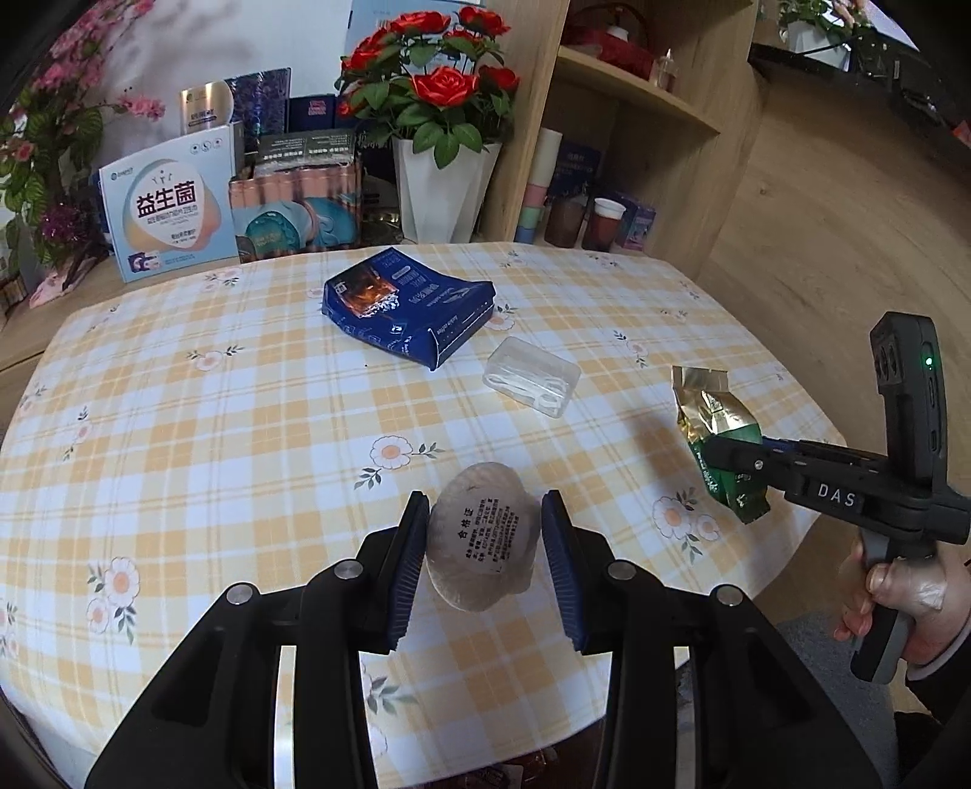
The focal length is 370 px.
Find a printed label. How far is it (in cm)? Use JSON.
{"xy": [483, 541], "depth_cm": 11.4}
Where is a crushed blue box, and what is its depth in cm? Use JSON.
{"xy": [407, 304], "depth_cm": 38.0}
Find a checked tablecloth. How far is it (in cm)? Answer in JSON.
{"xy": [213, 425], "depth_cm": 24.9}
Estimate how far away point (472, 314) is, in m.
0.36
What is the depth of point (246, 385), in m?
0.29
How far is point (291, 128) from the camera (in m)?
0.50
